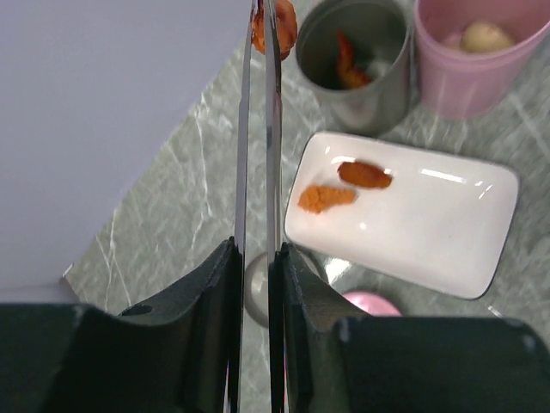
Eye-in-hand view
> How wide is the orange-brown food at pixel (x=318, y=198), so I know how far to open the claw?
Maybe 28 mm.
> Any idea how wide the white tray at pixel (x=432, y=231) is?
Around 153 mm across.
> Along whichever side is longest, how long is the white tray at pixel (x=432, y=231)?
About 252 mm, I think.
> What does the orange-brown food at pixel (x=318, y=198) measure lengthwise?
I make the orange-brown food at pixel (x=318, y=198) about 70 mm.
